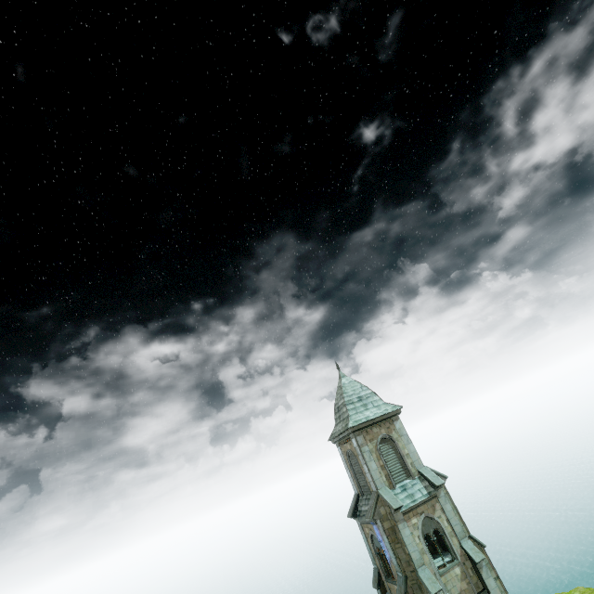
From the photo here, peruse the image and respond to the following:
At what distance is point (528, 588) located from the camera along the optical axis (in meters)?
79.9

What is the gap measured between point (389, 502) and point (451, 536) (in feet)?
16.8

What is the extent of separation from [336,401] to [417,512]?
10.8 metres

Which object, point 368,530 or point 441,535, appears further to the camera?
point 368,530

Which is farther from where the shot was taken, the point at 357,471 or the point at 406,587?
the point at 357,471

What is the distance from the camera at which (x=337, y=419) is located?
96.7 feet

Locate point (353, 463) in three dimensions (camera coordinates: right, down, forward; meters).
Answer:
(5.06, 15.02, 26.78)

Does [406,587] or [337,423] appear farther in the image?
[337,423]

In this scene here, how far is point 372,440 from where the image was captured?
2552 centimetres

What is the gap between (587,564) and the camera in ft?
256

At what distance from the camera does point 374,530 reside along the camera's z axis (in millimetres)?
23438

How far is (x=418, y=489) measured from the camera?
23484 mm

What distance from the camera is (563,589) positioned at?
250ft

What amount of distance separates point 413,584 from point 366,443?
904 centimetres

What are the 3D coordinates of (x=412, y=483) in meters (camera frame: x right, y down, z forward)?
(9.35, 15.06, 24.03)

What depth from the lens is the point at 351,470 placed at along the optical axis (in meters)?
27.0

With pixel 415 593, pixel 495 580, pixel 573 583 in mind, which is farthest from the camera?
pixel 573 583

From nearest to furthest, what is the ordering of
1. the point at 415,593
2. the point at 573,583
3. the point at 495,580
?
the point at 415,593, the point at 495,580, the point at 573,583

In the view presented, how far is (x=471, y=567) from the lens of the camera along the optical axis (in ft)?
69.2

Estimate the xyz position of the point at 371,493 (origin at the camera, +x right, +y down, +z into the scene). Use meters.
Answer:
(6.14, 16.14, 24.42)

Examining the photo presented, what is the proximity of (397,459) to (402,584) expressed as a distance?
7.69 metres

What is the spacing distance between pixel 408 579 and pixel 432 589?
1.77 m

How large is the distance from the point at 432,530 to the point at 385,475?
4.48 meters
